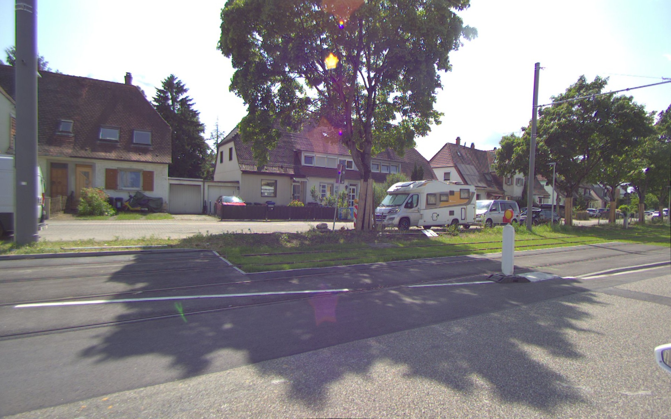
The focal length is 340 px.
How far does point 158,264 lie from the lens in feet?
25.9

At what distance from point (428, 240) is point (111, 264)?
11372 millimetres

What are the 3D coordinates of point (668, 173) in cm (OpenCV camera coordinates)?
(4458, -501, 4646)

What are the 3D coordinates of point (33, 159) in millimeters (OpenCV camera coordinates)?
(-7699, -1278, 8697)

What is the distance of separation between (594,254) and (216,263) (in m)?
12.5

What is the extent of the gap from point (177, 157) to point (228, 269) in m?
61.1

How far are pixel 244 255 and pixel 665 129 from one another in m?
47.3

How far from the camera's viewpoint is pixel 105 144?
76.9ft

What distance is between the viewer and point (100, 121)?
24287 mm

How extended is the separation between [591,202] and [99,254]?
7813cm

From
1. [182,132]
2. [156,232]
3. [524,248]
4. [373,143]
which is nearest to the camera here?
[524,248]

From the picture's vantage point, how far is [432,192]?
19310 mm

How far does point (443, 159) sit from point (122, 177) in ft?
120

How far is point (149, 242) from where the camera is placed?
10.4 meters

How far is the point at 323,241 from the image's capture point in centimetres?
1253

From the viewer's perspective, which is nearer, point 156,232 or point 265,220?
point 156,232

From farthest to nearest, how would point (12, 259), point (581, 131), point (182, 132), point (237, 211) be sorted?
point (182, 132), point (581, 131), point (237, 211), point (12, 259)

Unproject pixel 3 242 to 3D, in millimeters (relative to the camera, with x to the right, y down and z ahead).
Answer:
(-9633, 839, 9909)

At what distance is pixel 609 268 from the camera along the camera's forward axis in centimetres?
910

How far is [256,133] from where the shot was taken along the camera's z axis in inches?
634

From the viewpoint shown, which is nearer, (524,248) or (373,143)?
(524,248)

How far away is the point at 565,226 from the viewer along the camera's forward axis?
2393 centimetres

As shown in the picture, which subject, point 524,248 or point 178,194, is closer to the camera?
point 524,248
